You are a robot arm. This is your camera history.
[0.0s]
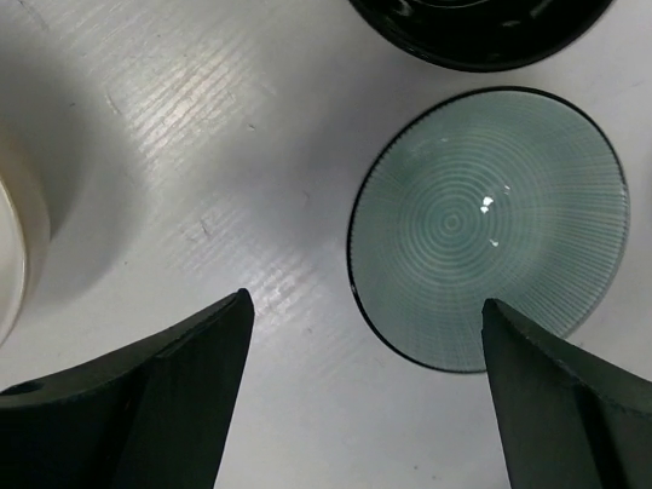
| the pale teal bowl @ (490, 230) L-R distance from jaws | 53 millimetres to the right |
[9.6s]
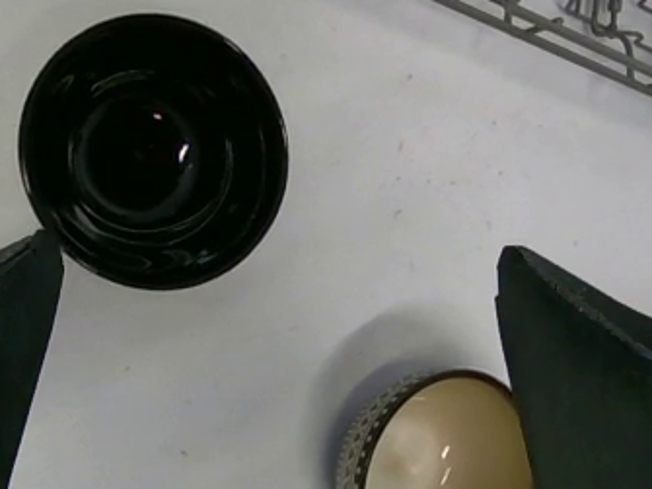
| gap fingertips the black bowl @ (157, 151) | 216 millimetres |
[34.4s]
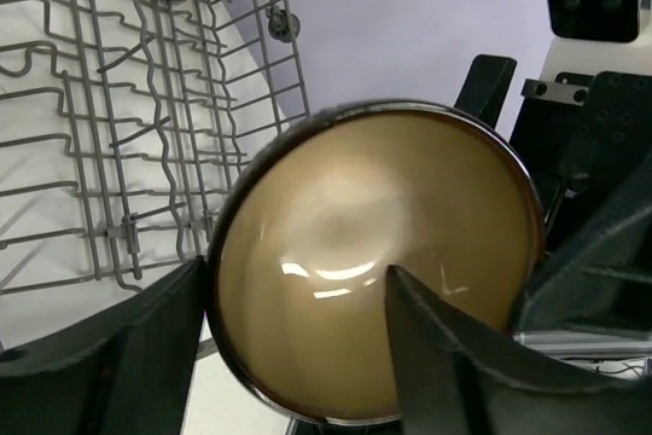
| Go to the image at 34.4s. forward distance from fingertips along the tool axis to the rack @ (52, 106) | 182 millimetres |
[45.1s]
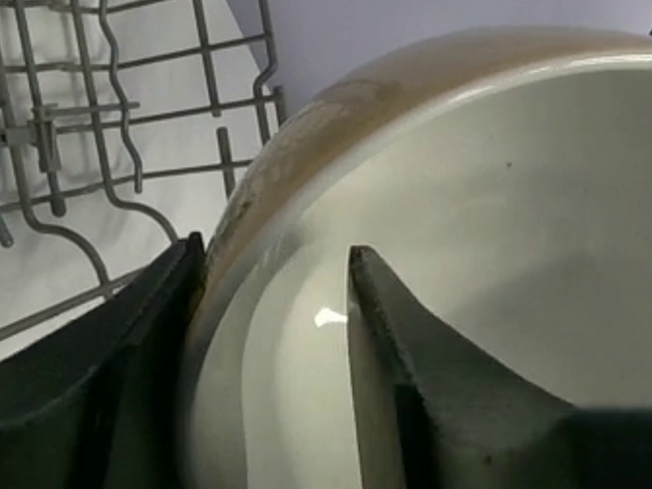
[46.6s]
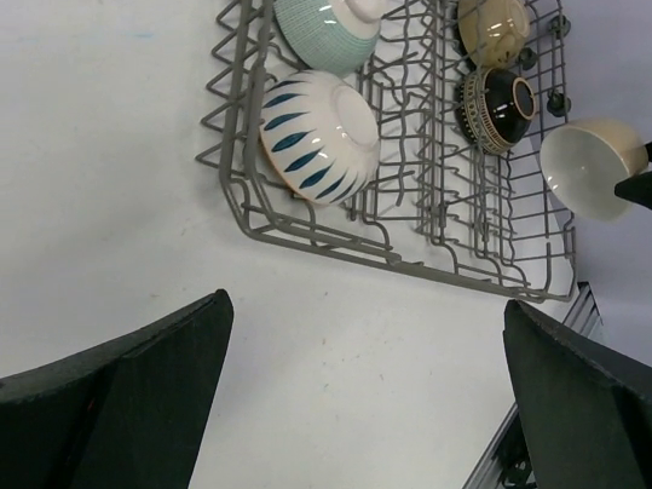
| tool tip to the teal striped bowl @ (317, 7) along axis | 318 millimetres |
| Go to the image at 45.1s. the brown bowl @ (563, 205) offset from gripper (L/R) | 60 millimetres to the right |
